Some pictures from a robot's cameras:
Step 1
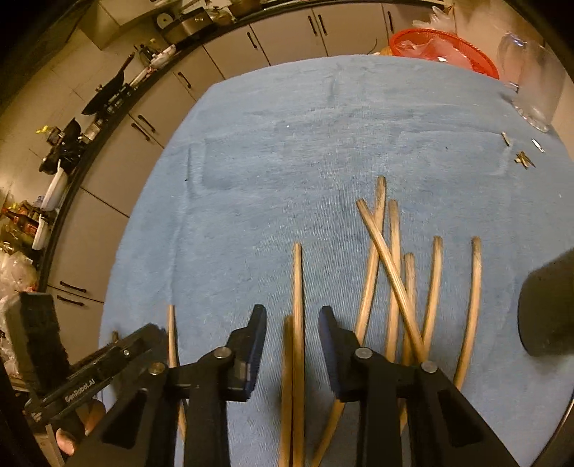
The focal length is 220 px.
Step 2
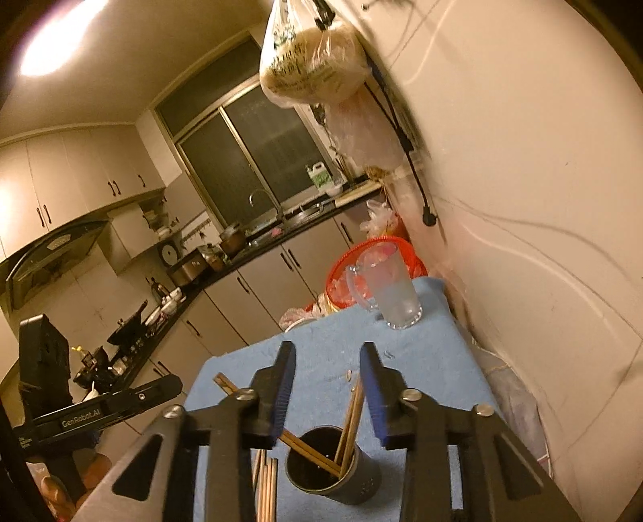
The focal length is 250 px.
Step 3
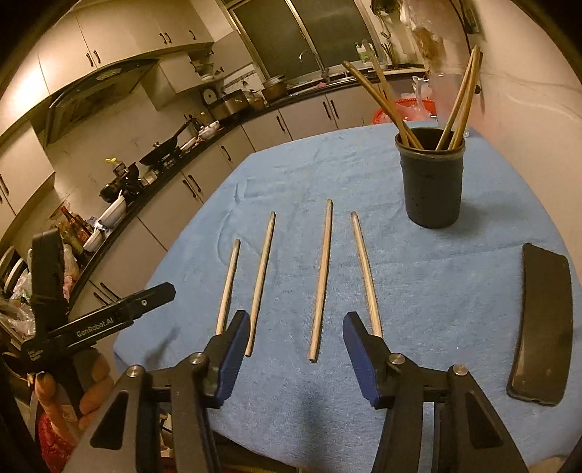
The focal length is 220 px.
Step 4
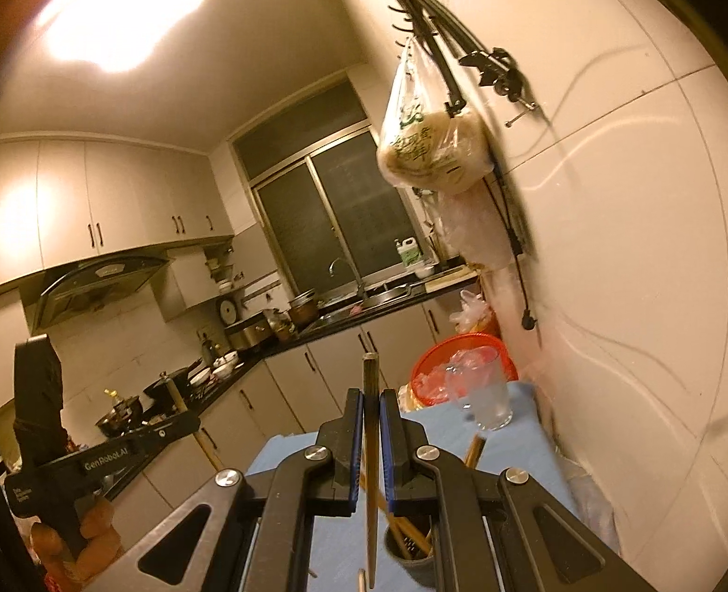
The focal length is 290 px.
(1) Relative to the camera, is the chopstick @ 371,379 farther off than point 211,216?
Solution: no
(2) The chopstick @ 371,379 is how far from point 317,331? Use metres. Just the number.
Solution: 1.651
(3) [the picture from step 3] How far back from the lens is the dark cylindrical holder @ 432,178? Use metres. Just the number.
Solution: 0.184
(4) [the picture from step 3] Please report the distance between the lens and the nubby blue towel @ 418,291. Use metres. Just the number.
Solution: 0.187
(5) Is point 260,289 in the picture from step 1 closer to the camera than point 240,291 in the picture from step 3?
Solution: yes
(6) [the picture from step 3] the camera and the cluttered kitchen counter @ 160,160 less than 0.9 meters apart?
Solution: no
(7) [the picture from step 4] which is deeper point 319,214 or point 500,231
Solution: point 319,214
